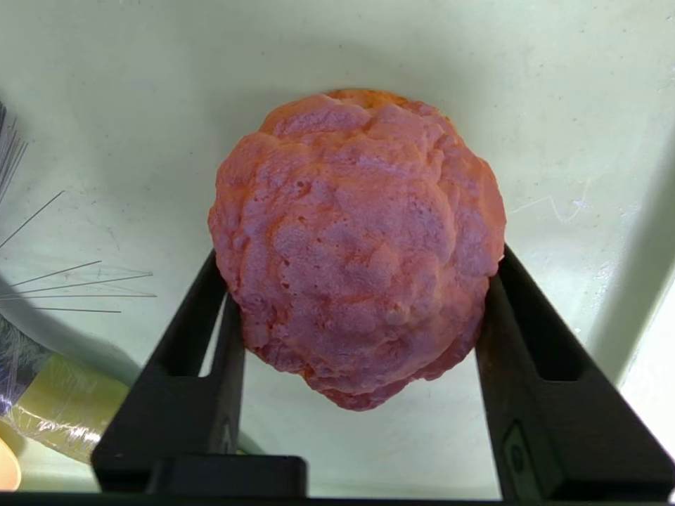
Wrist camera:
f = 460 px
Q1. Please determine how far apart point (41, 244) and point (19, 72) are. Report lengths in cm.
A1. 5.4 centimeters

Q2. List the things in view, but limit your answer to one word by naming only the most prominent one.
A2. Bun

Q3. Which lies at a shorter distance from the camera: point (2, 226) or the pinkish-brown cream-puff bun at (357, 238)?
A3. the pinkish-brown cream-puff bun at (357, 238)

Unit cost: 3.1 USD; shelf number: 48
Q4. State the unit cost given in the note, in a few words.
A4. 3.1 USD

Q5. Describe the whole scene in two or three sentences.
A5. A bumpy, pinkish-orange object that looks like a cream-puff bun sits between two black gripper jaws above a pale surface. At the left edge there are thin dark bristles or wires, with a yellowish, shiny item wrapped in clear plastic below them.

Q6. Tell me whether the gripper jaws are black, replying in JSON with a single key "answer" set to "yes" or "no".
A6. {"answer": "yes"}

